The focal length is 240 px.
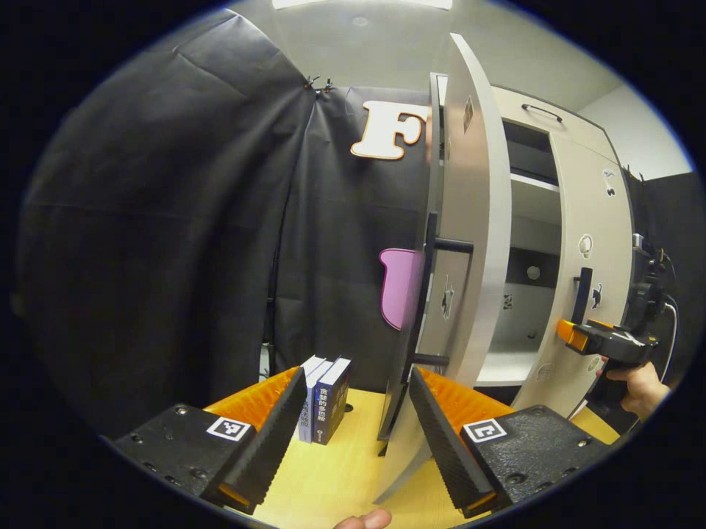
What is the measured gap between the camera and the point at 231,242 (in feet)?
1.76

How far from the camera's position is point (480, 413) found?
0.07 m

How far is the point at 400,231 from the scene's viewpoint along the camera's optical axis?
71.6 cm

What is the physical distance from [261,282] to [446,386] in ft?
2.05

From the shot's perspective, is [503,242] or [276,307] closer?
[503,242]

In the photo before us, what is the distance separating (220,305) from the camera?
0.55 m

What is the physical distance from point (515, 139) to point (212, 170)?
72.7 cm

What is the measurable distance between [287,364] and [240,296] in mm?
325

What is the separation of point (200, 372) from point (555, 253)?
3.721ft

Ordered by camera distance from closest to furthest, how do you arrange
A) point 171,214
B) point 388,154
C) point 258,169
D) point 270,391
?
1. point 270,391
2. point 171,214
3. point 258,169
4. point 388,154

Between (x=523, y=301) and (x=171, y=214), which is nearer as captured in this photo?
(x=171, y=214)

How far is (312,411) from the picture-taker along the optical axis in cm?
44.4

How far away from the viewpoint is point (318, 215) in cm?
74.6

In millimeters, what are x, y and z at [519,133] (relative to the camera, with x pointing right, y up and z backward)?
(393, 362, -369)

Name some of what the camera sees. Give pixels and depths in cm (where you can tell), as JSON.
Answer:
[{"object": "yellow worktop", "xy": [347, 469]}, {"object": "cabinet", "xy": [532, 221], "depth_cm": 56.8}]

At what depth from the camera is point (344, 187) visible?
2.406ft

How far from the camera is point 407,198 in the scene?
70.5cm

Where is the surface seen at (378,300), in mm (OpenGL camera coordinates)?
(81, -132, -739)
